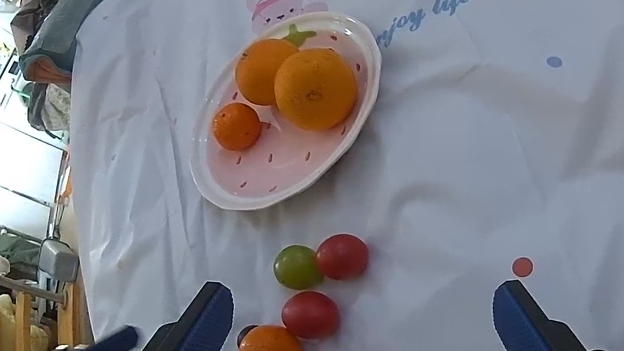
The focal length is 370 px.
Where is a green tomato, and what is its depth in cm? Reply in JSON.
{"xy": [294, 265], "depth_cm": 24.0}
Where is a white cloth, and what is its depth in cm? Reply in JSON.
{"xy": [587, 146], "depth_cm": 18.4}
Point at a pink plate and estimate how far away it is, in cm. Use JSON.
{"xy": [257, 182], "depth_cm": 30.5}
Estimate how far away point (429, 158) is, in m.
0.232
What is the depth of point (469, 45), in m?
0.244
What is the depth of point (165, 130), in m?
0.387
